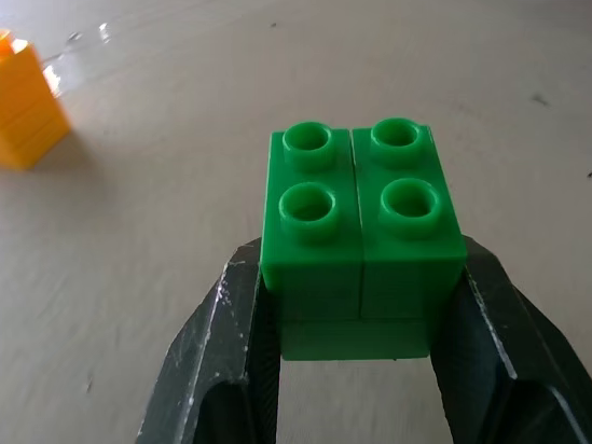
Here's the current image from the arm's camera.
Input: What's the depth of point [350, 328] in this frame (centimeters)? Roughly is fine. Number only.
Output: 8
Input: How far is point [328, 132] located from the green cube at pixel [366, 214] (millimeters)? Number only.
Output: 21
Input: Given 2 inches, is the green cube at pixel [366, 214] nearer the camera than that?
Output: nope
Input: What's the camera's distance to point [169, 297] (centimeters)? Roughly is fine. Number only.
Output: 14
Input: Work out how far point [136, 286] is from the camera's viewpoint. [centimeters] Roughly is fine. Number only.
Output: 14
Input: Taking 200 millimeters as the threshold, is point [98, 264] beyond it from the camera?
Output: nope
